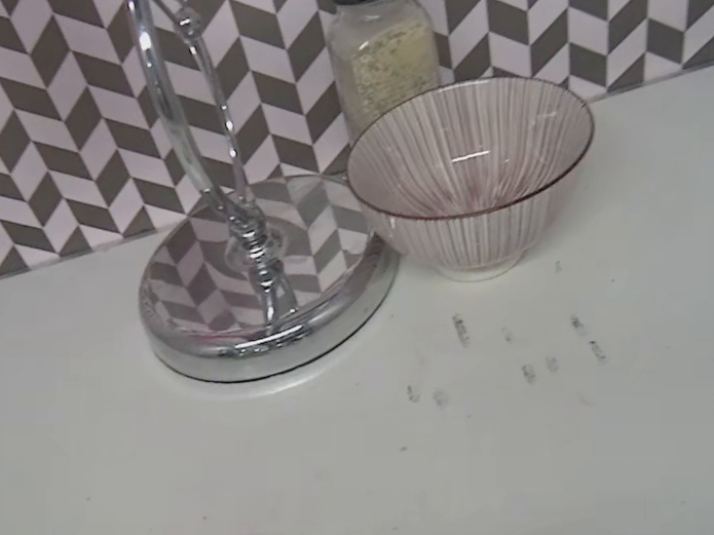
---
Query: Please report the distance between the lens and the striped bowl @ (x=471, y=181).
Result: 38.3 cm
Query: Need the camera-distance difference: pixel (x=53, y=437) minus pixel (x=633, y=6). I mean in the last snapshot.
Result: -13.3 cm
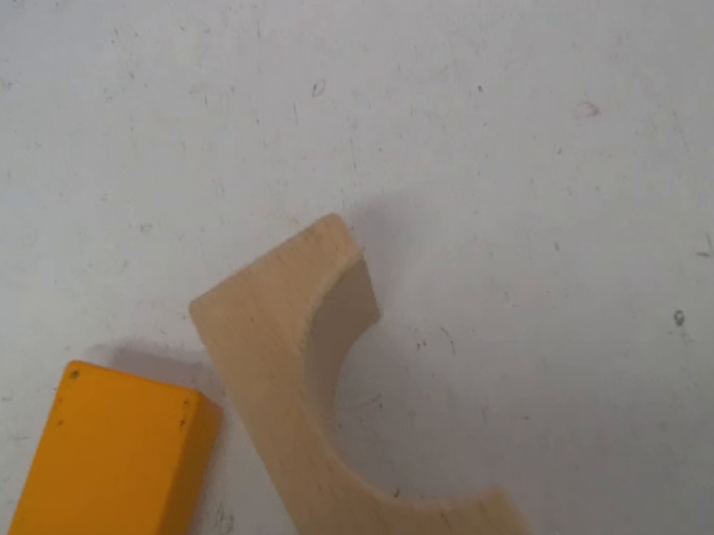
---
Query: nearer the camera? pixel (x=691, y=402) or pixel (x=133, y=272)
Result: Pixel (x=691, y=402)
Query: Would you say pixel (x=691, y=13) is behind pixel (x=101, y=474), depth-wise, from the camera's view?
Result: Yep
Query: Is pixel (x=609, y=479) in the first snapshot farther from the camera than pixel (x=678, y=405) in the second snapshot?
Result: Yep
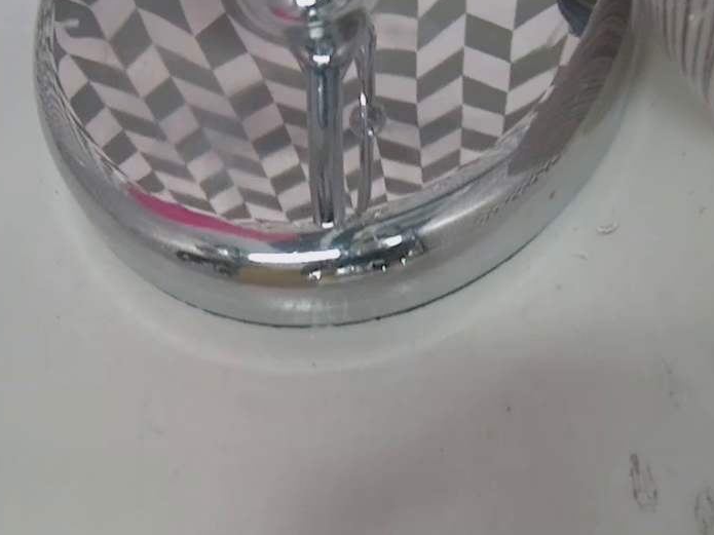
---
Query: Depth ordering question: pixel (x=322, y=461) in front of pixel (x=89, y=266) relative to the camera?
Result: Yep
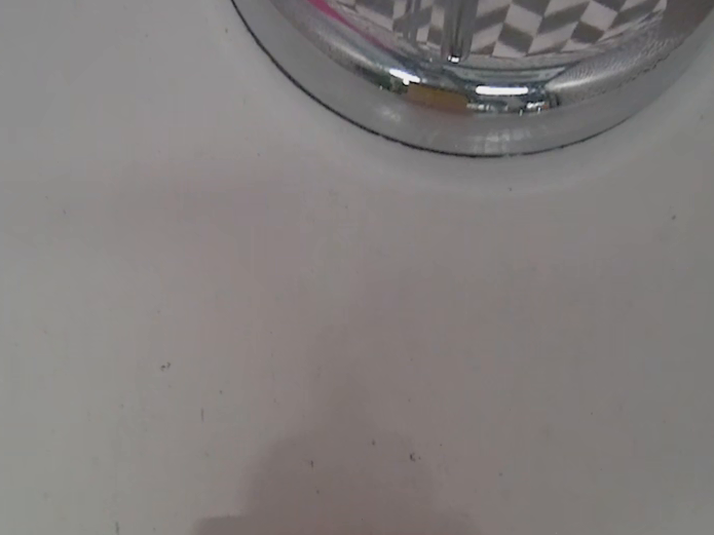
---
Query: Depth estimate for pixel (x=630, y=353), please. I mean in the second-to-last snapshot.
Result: 14.7 cm
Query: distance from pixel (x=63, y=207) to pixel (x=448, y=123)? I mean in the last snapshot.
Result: 10.1 cm
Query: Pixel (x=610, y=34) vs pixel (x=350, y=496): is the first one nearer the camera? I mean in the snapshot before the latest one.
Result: Nope
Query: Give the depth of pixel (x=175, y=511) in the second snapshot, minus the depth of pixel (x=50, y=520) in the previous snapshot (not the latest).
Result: -2.9 cm
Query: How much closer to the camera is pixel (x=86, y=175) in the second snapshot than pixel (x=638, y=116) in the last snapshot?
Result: 3.3 cm
